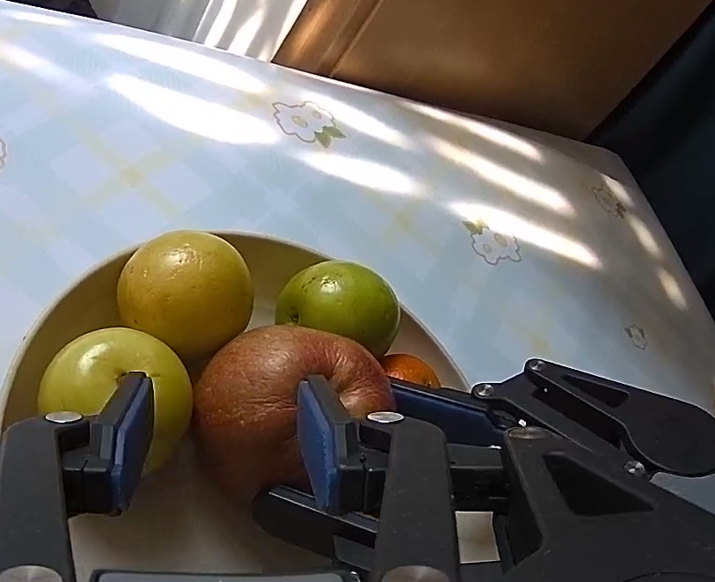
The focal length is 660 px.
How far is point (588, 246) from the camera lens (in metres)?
0.483

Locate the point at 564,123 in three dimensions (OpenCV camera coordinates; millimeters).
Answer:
(205, -155, 604)

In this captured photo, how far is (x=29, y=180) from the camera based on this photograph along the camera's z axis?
0.818 ft

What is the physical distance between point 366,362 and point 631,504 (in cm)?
13.3

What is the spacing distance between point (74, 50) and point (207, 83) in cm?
7.7

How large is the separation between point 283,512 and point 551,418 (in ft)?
0.318

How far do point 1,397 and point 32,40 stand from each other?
8.40 inches

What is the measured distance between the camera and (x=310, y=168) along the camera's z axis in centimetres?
35.5

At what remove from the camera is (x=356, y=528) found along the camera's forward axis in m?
0.182

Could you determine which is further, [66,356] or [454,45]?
[454,45]

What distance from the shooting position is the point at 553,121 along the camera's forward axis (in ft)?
1.950

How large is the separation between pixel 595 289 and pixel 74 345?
373 mm

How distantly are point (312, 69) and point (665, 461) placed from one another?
369mm

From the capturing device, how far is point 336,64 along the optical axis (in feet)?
1.504

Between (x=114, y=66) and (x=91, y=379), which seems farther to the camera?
(x=114, y=66)

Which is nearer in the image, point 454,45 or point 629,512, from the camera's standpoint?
point 629,512

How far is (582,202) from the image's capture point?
52.4 centimetres

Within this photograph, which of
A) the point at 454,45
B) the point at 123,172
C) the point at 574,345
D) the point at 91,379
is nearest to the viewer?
the point at 91,379

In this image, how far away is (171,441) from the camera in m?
0.190

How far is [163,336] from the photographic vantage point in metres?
0.207

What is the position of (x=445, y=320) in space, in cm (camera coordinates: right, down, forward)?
(4.7, 1.5, 34.6)

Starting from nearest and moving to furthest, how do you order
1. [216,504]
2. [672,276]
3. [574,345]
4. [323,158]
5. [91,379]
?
1. [91,379]
2. [216,504]
3. [323,158]
4. [574,345]
5. [672,276]

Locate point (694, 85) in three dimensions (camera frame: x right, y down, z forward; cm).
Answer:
(34.6, -19.0, 57.5)
